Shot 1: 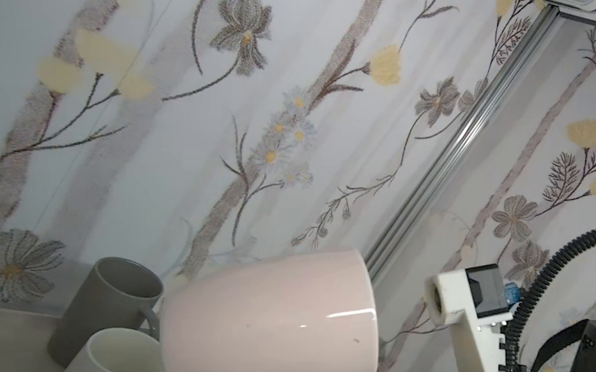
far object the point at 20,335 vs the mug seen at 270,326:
the point at 20,335
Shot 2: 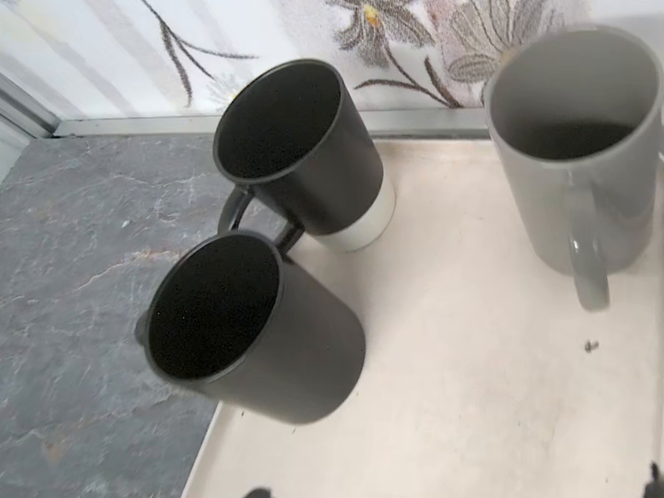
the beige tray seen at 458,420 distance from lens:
283 millimetres
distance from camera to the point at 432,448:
283 millimetres
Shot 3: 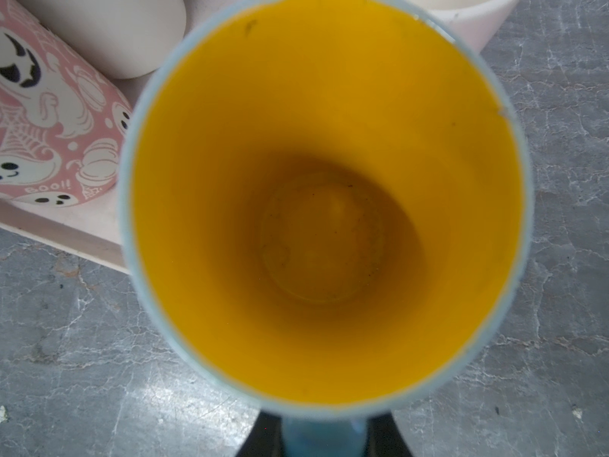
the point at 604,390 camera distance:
146 millimetres
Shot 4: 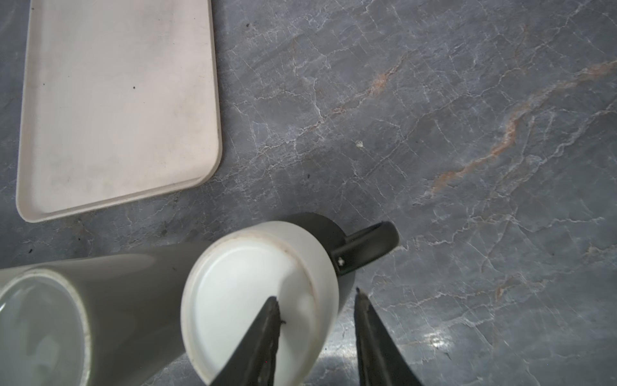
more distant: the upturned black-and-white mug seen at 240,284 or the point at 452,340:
the point at 452,340
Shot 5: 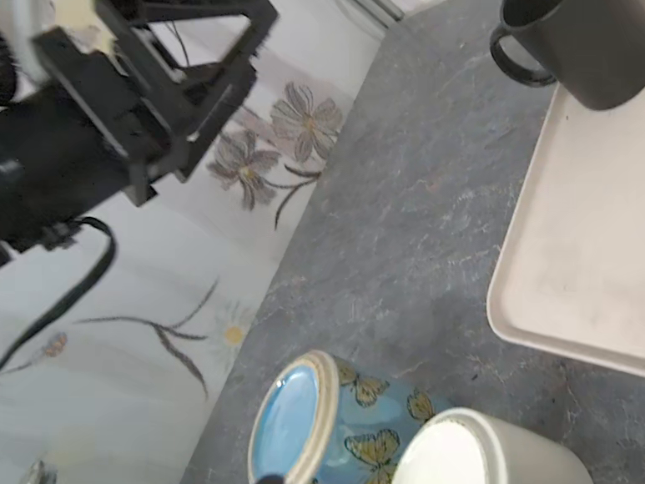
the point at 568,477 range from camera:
282 millimetres
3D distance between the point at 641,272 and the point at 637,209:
43 millimetres
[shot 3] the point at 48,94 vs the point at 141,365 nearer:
the point at 48,94
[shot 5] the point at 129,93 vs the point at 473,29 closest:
the point at 129,93
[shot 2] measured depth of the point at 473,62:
377 millimetres
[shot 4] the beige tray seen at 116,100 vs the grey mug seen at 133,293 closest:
the grey mug
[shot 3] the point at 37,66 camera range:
117 millimetres
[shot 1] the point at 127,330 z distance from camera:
504 millimetres
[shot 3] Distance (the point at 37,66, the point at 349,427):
172 millimetres
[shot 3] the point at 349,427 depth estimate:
61 millimetres
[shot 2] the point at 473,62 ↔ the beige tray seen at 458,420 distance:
251 millimetres
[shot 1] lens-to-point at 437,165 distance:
909 millimetres
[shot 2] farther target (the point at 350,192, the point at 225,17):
the point at 225,17
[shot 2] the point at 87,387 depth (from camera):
450 millimetres
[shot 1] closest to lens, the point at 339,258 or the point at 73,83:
the point at 339,258
